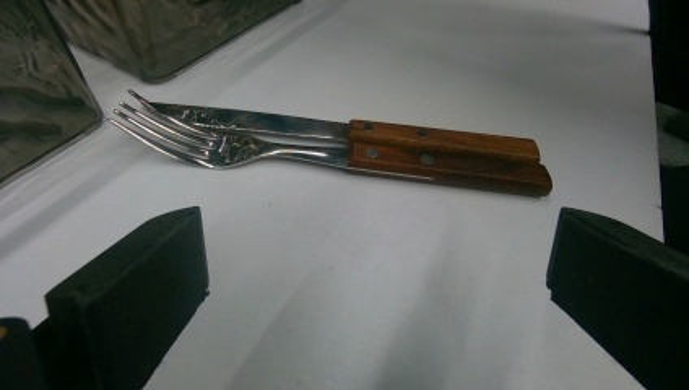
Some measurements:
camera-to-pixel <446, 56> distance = 9.8 inches.
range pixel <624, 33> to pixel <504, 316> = 12.2 inches.
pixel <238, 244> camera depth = 5.6 inches.
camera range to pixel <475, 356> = 4.9 inches.
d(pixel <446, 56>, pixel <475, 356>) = 8.0 inches.
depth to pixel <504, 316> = 5.3 inches.
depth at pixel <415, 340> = 4.9 inches.
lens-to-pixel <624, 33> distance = 11.9 inches.
